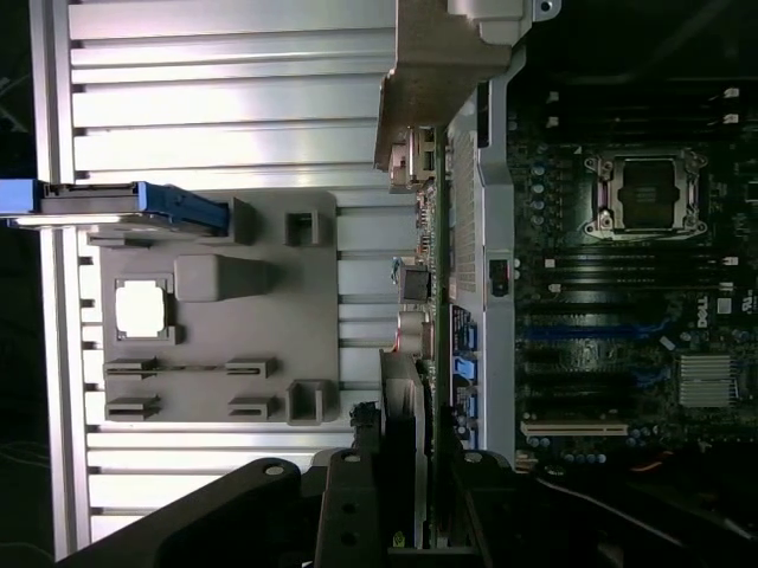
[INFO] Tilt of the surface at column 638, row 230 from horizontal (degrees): 2°
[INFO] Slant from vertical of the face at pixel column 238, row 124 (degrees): 90°
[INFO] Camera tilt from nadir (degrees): 3°
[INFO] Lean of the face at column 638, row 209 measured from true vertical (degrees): 89°
